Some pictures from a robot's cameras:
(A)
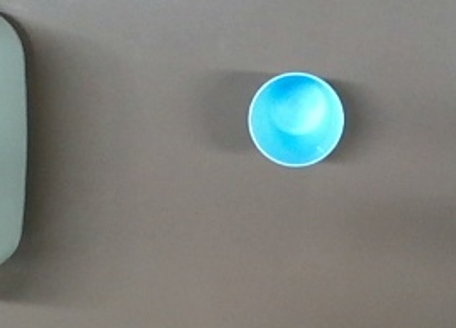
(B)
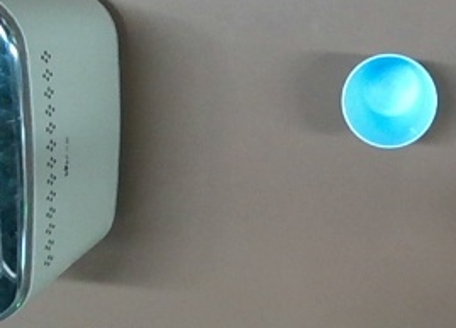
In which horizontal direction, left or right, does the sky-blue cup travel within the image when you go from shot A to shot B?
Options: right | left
right
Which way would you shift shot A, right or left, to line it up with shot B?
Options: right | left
right
